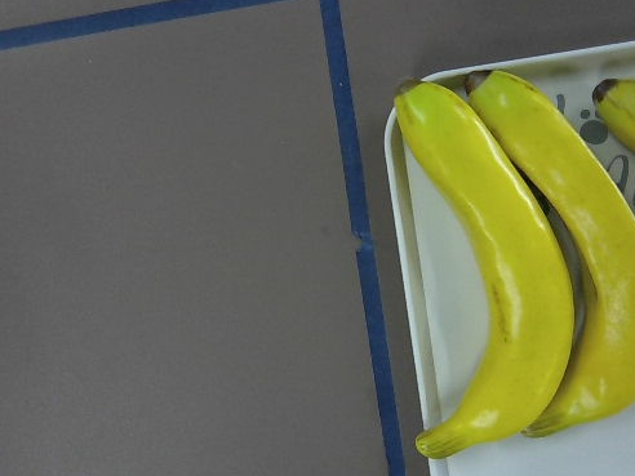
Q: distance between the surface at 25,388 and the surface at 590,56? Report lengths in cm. 35.9 cm
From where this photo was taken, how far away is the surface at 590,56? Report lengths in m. 0.311 m
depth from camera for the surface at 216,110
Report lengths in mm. 321 mm
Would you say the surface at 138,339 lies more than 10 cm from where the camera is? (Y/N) Y
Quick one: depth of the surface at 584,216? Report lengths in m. 0.289 m
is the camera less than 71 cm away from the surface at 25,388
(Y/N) Y
